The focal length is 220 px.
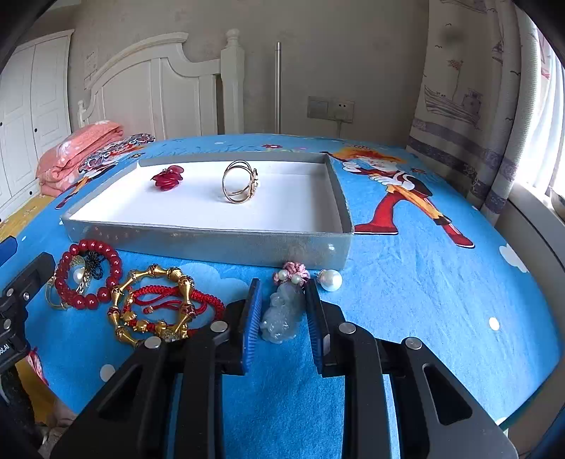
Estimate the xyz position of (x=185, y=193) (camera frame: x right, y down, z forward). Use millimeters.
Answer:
(-115, -47, 234)

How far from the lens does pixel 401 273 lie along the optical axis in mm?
144

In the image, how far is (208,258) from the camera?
0.488 ft

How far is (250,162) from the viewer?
10.76 inches

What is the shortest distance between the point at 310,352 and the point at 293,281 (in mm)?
42

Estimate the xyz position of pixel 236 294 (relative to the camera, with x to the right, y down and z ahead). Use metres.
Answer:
(-0.030, 0.038, 0.130)

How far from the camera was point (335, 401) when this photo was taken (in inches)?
3.06

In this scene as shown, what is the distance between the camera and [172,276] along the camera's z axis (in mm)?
129

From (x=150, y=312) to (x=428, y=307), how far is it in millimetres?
181

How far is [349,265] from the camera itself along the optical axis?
152 mm

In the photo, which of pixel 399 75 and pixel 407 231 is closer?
pixel 407 231

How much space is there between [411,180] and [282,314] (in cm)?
30.7

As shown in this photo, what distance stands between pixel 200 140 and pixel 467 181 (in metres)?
0.671

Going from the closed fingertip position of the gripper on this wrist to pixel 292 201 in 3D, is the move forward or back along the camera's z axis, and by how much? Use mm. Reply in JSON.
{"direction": "forward", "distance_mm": 91}

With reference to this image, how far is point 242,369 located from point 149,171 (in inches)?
12.74

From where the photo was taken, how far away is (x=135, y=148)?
0.465 metres

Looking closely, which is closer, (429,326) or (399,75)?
(429,326)

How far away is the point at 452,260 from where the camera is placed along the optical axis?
0.501 feet

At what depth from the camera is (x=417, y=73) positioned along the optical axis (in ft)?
1.685

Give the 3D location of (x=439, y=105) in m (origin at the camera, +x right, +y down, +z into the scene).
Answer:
(0.381, -0.315, 0.362)

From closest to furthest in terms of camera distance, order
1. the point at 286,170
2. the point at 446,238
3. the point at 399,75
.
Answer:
the point at 446,238 → the point at 286,170 → the point at 399,75

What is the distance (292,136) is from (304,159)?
0.264 meters

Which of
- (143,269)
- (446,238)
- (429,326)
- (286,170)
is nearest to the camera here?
(429,326)

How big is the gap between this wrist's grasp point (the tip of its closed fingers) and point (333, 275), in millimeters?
31

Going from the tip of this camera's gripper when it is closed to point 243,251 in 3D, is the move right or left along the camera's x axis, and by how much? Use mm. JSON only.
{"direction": "left", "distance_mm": 28}

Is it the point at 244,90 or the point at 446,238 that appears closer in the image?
the point at 446,238

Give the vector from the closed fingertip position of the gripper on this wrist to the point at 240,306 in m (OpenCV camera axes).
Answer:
(-0.021, -0.003, -0.035)
